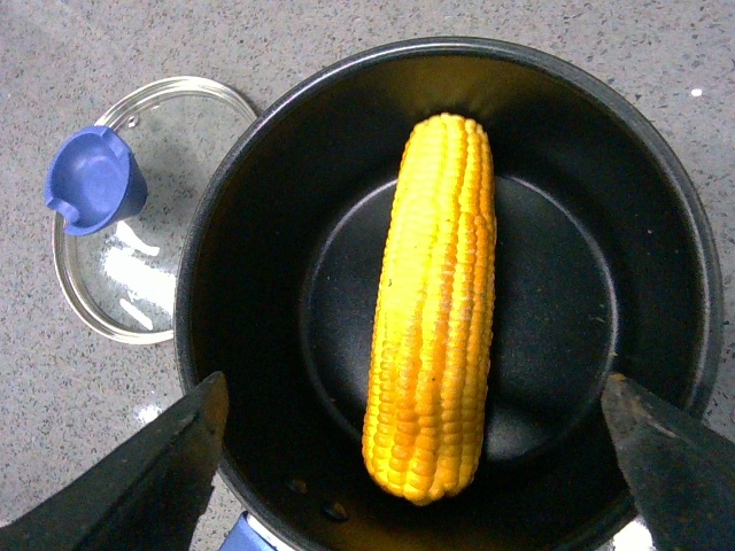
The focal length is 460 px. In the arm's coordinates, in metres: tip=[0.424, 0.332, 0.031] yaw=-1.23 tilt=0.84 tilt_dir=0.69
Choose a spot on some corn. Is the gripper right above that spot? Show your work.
Corn: pixel (432, 333)
Spot straight below the gripper: (463, 389)
Gap right in the image ≈ -0.009 m
Gap up in the image ≈ 0.021 m
Image right, in the arm's axes = (cos(yaw), sin(yaw)) = (cos(-1.23), sin(-1.23)) = (0.334, -0.942)
Image up, in the arm's axes = (-sin(yaw), cos(yaw)) = (0.942, 0.334)
Move = gap right × image right + gap up × image up = -0.009 × (0.334, -0.942) + 0.021 × (0.942, 0.334) = (0.017, 0.015) m
New position = tip + move = (0.424, 0.332) + (0.017, 0.015) = (0.441, 0.347) m
Distance to move = √(0.017² + 0.015²) = 0.023 m
Lined up (within 0.02 m)? 0.023 ≥ 0.02, so no
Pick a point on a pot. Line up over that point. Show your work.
Pot: pixel (609, 286)
Spot straight below the gripper: (463, 389)
Gap right in the image ≈ 0.059 m
Gap up in the image ≈ 0.045 m
Image right, in the arm's axes = (cos(yaw), sin(yaw)) = (cos(-1.23), sin(-1.23)) = (0.334, -0.942)
Image up, in the arm's axes = (-sin(yaw), cos(yaw)) = (0.942, 0.334)
Move = gap right × image right + gap up × image up = 0.059 × (0.334, -0.942) + 0.045 × (0.942, 0.334) = (0.062, -0.041) m
New position = tip + move = (0.424, 0.332) + (0.062, -0.041) = (0.486, 0.291) m
Distance to move = √(0.062² + (-0.041)²) = 0.074 m
Already lined up (within 0.02 m)? 0.074 ≥ 0.02, so no
